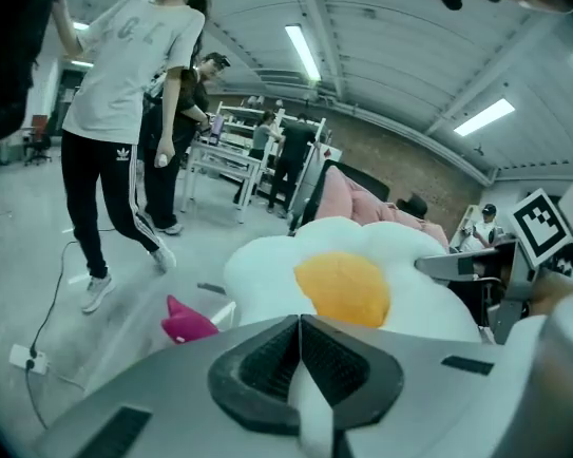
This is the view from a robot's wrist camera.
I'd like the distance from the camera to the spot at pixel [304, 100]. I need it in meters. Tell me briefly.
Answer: The spot at pixel [304, 100] sits about 3.07 m away.
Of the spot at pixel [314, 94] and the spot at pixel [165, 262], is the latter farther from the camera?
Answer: No
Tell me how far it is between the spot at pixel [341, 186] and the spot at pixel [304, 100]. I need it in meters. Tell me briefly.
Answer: It's about 3.81 m.
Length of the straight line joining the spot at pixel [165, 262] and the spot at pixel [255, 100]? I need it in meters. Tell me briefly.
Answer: I'd say 4.05 m.
